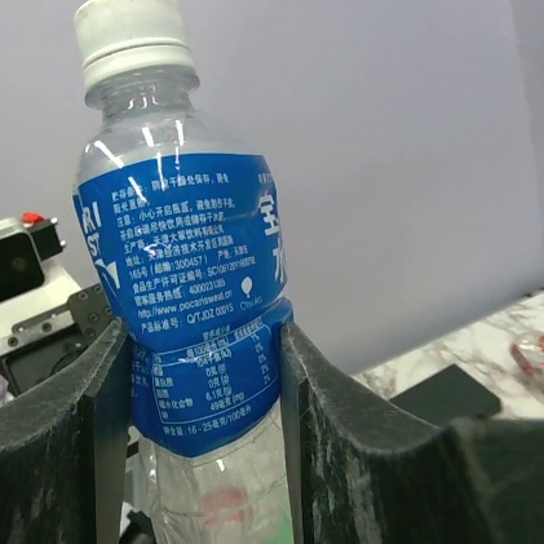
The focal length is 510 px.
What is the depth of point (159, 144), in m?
0.132
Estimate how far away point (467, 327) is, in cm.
88.5
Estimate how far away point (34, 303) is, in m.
0.311
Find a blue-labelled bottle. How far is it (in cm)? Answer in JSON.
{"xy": [176, 202], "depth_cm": 12.9}
